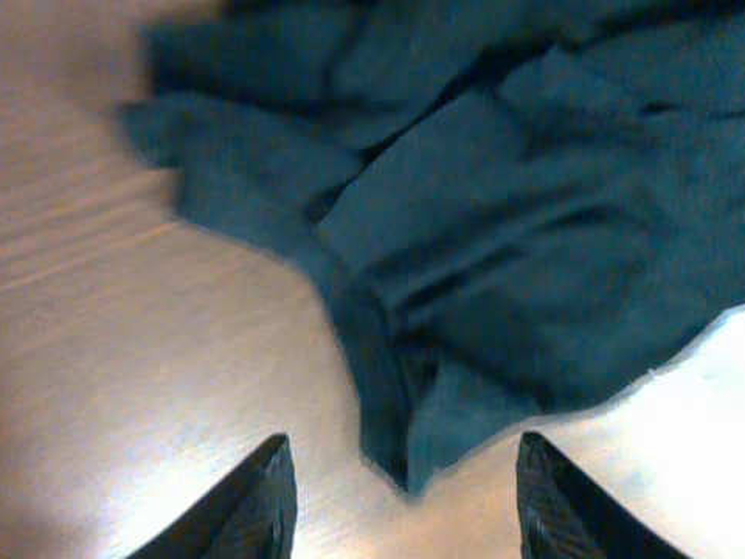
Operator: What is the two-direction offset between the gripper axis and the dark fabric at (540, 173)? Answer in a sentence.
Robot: Adjust 5.3cm right and 2.2cm up.
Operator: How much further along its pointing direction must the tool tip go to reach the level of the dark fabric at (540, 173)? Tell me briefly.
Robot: About 12.9cm along the axis.
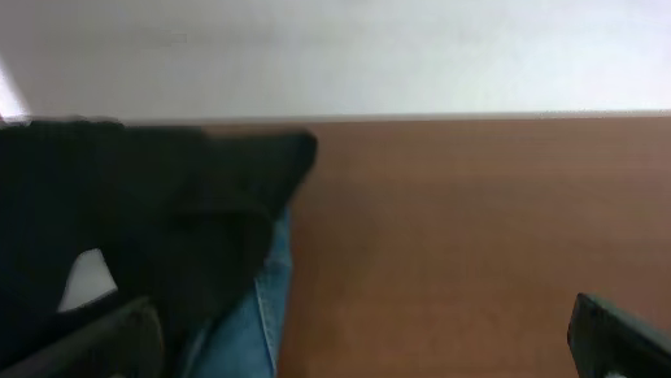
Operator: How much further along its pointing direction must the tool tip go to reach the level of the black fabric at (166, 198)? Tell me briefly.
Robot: About 14.7cm along the axis.
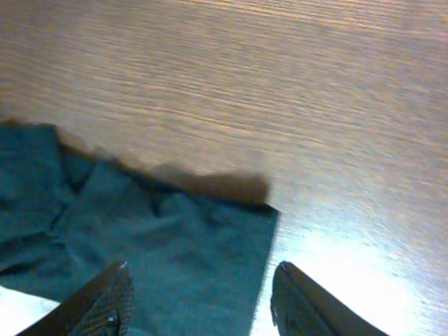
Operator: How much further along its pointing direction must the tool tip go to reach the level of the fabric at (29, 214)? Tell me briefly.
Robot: About 16.0cm along the axis.
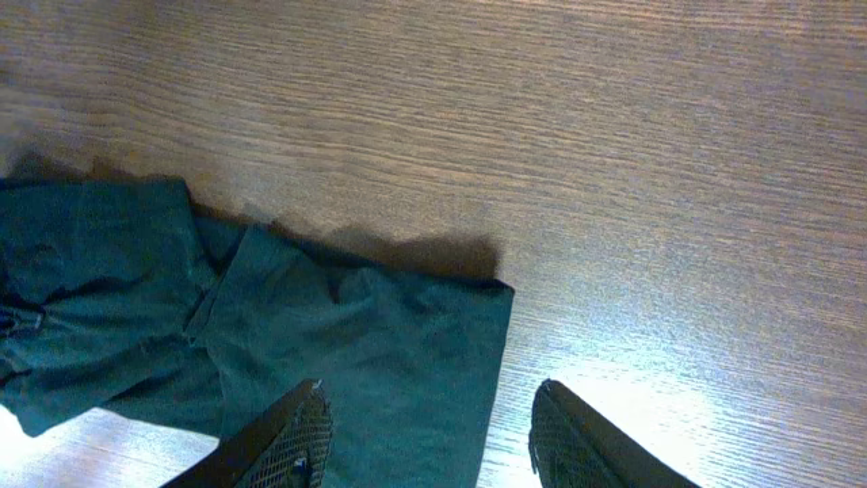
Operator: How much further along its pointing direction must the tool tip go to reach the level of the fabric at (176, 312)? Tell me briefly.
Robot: About 15.8cm along the axis.
